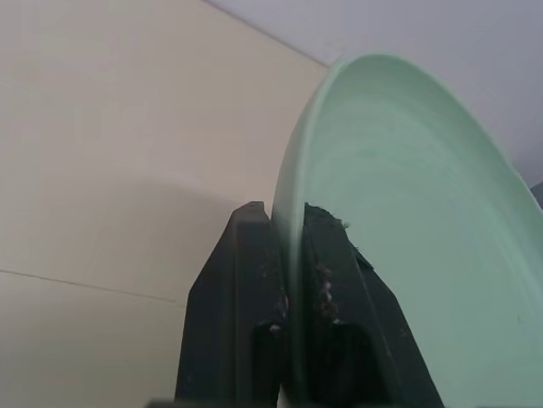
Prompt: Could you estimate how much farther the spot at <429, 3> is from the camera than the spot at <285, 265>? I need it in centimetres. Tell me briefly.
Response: The spot at <429, 3> is farther by 42.4 centimeters.

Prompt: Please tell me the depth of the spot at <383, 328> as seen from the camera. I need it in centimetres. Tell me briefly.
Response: Approximately 6.6 centimeters.

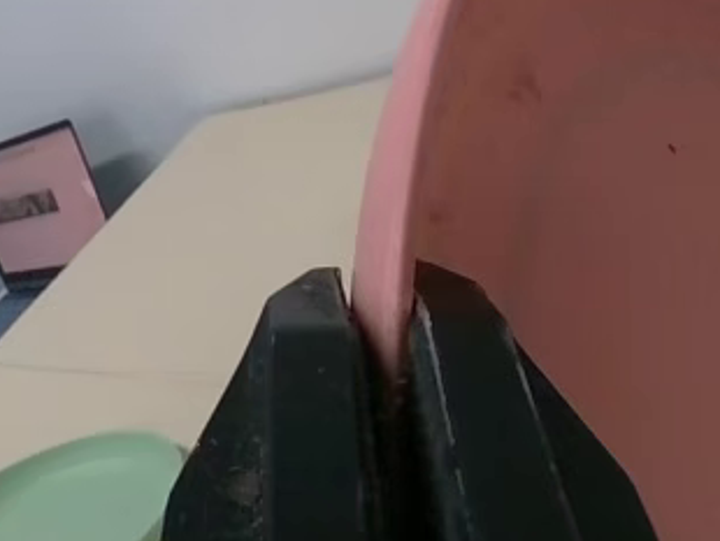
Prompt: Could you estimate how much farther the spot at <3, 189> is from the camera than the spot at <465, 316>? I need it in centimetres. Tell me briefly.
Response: The spot at <3, 189> is farther by 107.6 centimeters.

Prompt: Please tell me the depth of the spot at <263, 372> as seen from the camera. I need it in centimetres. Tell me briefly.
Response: Approximately 7.3 centimeters.

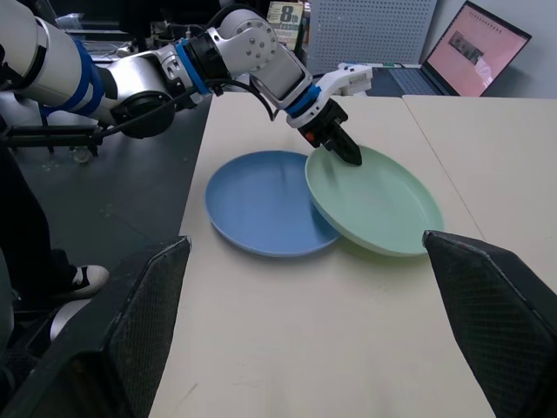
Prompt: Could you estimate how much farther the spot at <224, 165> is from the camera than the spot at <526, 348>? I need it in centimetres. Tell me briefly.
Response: The spot at <224, 165> is farther by 39.3 centimeters.

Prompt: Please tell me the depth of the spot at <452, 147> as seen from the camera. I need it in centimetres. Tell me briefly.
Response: Approximately 56.1 centimeters.

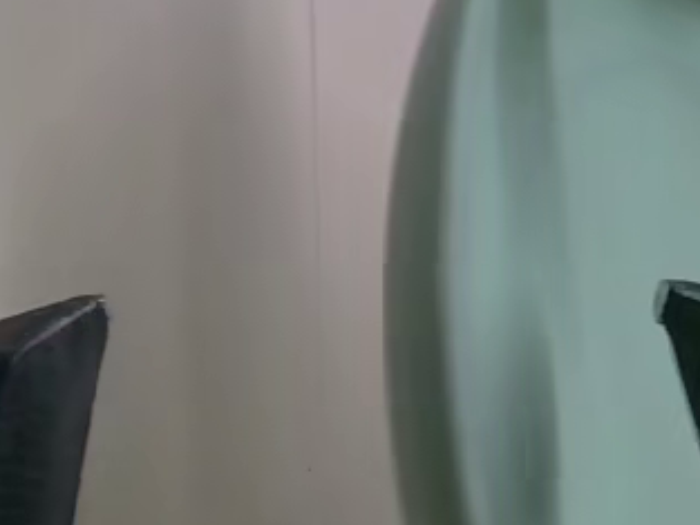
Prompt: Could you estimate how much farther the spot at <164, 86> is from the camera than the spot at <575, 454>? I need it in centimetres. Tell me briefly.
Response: The spot at <164, 86> is farther by 15.6 centimeters.

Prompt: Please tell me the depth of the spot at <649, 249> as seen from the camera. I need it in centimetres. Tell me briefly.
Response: Approximately 14.6 centimeters.

